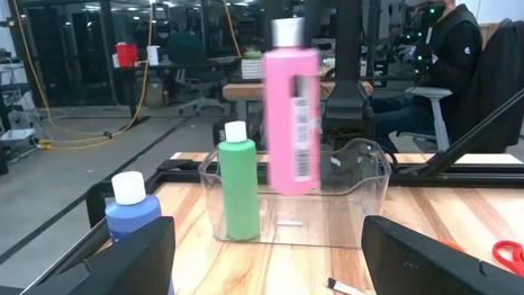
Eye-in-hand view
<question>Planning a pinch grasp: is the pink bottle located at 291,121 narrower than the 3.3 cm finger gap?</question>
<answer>No</answer>
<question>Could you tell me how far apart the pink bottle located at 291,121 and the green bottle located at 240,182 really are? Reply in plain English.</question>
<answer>Measured in 3D, the distance from the pink bottle located at 291,121 to the green bottle located at 240,182 is 16.5 cm.</answer>
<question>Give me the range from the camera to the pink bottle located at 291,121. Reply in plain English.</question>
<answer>The distance from the camera to the pink bottle located at 291,121 is 33.5 cm.</answer>
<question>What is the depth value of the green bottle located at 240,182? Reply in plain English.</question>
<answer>The z-distance from the camera to the green bottle located at 240,182 is 48.0 cm.</answer>
